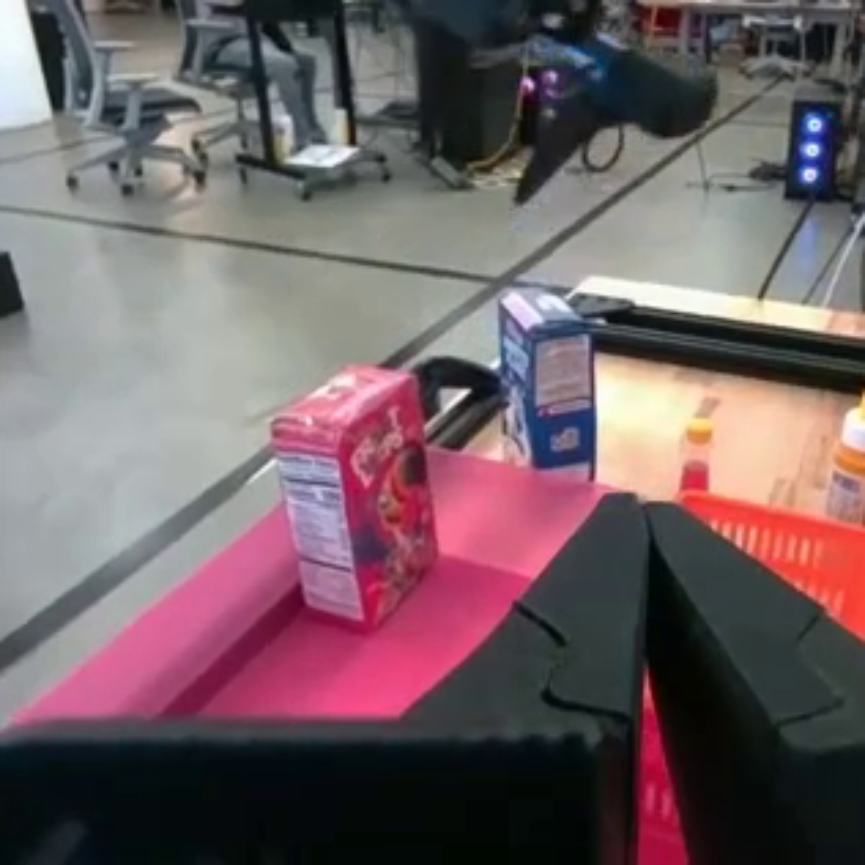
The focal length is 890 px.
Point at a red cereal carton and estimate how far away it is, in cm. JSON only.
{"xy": [349, 436], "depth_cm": 41.6}
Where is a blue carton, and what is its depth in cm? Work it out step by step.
Pixel: (543, 332)
Endpoints: (544, 292), (552, 470)
Span in pixels = √((552 - 544)² + (470 - 292)²) = 178 px
True span ≈ 11.1 cm
Depth = focal length × true span / span in pixels = 890 × 11.1 / 178 = 55.5 cm
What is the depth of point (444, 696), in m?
0.06
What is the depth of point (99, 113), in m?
4.54
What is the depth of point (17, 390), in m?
2.56
